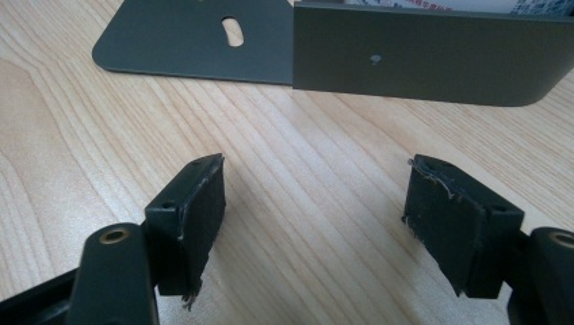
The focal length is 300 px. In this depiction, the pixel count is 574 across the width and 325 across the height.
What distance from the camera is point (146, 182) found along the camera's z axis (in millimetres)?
113

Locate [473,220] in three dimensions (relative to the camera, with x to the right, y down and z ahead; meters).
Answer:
(0.038, 0.012, 0.060)

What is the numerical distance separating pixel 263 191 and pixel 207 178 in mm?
37

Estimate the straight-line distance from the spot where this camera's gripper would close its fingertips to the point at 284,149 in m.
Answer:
0.017

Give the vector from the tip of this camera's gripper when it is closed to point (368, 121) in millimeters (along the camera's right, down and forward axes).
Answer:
(26, -24, 14)

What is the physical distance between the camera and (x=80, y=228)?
10.4cm

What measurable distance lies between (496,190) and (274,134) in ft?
0.285

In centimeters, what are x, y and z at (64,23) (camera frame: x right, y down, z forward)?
(-12.2, -7.6, 16.0)

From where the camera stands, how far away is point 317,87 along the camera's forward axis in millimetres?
132

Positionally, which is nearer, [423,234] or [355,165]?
[423,234]

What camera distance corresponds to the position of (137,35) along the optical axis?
0.501 ft

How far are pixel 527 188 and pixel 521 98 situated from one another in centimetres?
4.1

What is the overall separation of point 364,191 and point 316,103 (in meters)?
0.045

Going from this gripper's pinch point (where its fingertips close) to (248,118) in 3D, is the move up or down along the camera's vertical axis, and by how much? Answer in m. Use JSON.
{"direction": "up", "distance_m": 0.025}

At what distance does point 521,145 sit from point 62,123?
194mm

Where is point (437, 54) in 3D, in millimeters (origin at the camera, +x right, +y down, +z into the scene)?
(57, -41, 110)

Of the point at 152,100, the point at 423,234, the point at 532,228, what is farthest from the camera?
the point at 152,100

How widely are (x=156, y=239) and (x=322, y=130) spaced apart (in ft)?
0.265

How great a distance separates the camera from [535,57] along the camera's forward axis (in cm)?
10.7

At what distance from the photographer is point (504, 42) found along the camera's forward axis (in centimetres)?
10.3

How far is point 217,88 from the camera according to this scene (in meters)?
0.136

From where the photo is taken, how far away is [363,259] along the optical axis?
0.323 feet

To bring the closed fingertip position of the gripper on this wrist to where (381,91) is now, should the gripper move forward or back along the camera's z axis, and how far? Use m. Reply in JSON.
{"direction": "forward", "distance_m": 0.018}

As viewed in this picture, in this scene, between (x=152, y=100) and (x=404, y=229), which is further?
(x=152, y=100)

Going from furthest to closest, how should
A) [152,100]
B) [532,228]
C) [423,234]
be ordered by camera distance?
[152,100] > [532,228] > [423,234]

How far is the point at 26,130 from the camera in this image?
4.93 inches
